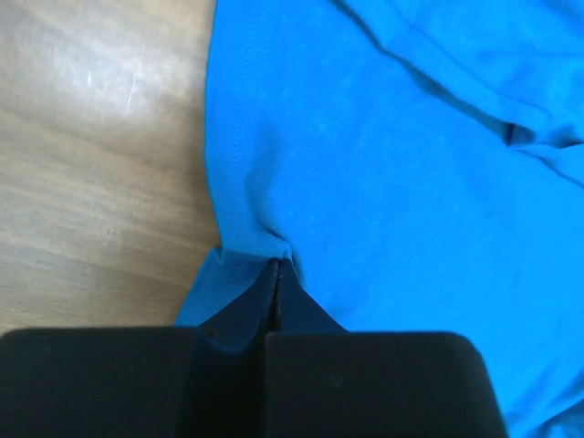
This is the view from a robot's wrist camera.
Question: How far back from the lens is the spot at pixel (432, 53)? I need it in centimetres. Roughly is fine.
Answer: ~15 cm

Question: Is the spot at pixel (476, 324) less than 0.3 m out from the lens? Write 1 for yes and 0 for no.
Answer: 1

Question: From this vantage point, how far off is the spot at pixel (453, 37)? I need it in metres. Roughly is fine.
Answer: ~0.15 m

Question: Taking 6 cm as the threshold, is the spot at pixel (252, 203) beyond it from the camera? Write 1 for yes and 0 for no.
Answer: 1

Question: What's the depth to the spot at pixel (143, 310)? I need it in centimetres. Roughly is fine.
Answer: ~14 cm

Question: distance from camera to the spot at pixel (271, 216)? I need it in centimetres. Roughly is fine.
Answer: ~15 cm

